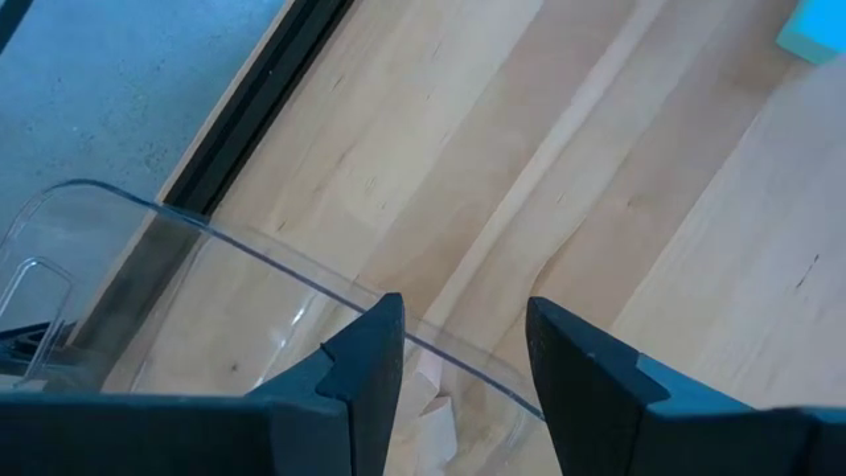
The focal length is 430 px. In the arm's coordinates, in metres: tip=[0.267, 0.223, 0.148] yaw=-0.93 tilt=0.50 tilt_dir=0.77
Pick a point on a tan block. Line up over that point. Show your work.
Tan block: pixel (434, 413)
Going straight down, the gripper lands at: (463, 310)
Gap right in the picture ≈ -0.018 m
Gap up in the picture ≈ -0.060 m
Picture right, in the arm's axes = (cos(yaw), sin(yaw)) = (cos(-0.93), sin(-0.93)) = (0.598, -0.802)
Picture up, in the arm's axes = (-sin(yaw), cos(yaw)) = (0.802, 0.598)
Move = gap right × picture right + gap up × picture up = -0.018 × (0.598, -0.802) + (-0.060) × (0.802, 0.598) = (-0.059, -0.021) m
Goal = tip + move = (0.267, 0.223) + (-0.059, -0.021) = (0.208, 0.202) m
Length of the move = √((-0.059)² + (-0.021)²) = 0.063 m
Lined up before the move (within 0.02 m)? 0.063 ≥ 0.02, so no
